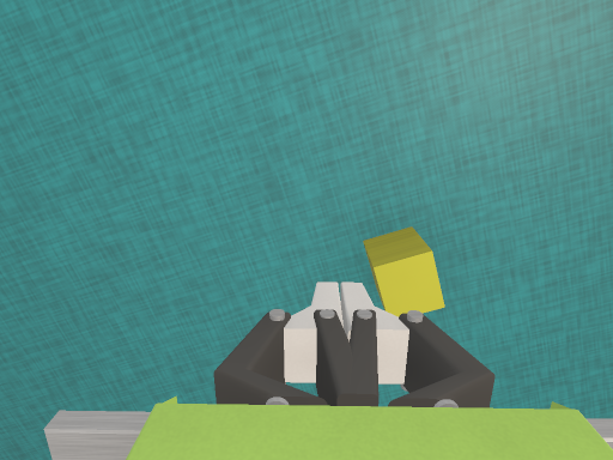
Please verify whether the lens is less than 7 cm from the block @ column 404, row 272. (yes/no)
No.
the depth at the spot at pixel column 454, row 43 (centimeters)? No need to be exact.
About 16 cm.
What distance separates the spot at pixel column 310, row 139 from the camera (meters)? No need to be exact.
About 0.17 m.
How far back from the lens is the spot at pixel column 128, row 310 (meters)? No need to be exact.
About 0.20 m.
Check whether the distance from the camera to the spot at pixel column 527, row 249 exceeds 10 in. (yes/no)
No.
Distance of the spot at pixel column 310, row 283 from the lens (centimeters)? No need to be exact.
About 20 cm.
